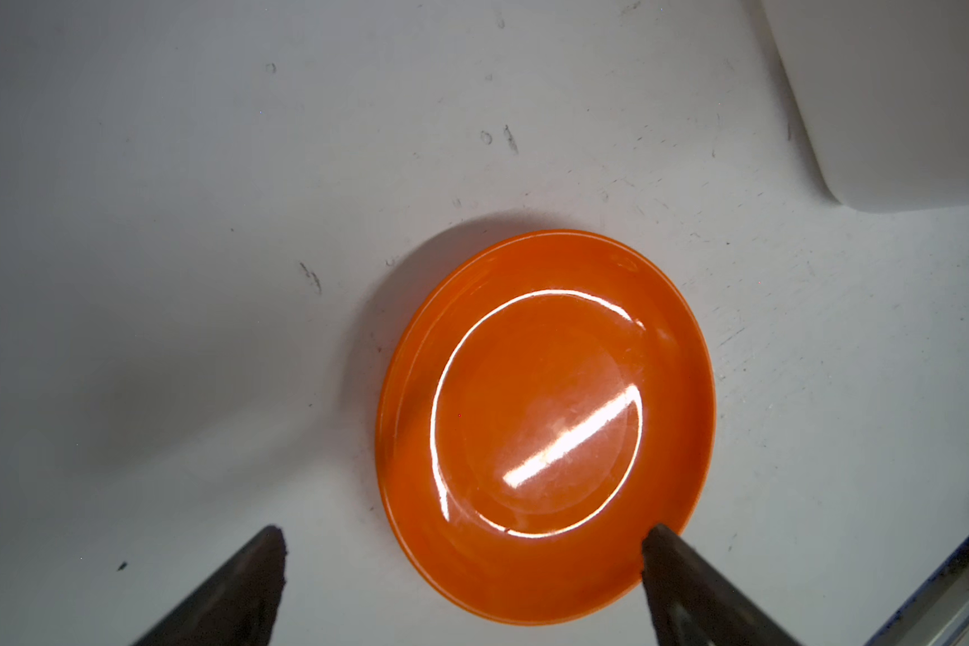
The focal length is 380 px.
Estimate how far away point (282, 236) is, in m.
0.14
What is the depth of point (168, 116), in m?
0.13
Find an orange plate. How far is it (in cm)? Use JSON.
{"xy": [545, 415], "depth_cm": 16.6}
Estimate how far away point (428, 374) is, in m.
0.15
